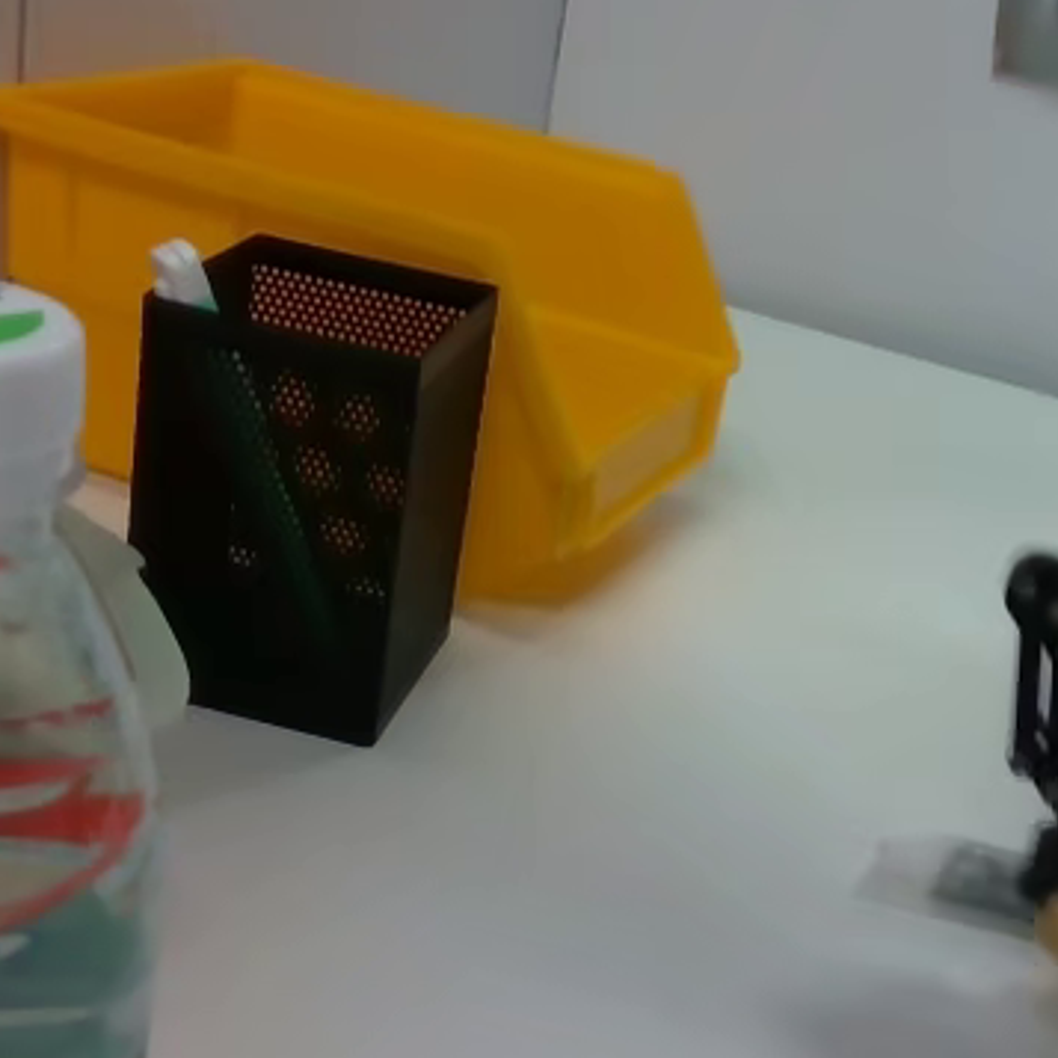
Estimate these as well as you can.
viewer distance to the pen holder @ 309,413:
44.0 cm
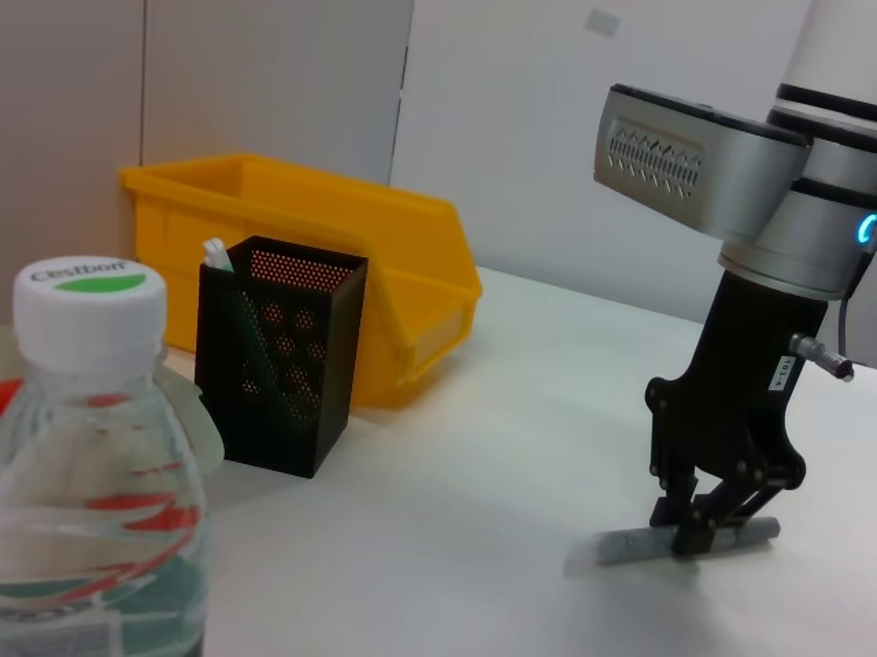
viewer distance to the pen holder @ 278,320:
42.8 cm
